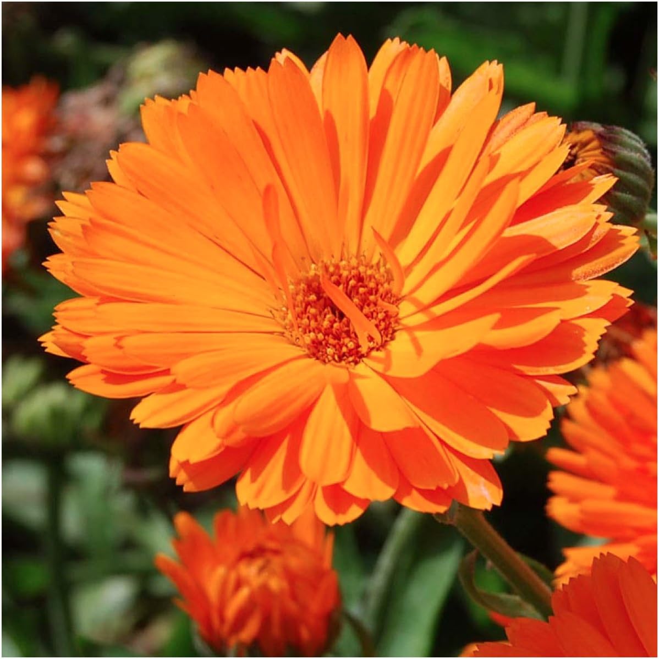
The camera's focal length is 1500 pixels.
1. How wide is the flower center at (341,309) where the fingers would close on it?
13 millimeters or so.
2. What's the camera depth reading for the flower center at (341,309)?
Roughly 167 millimeters.
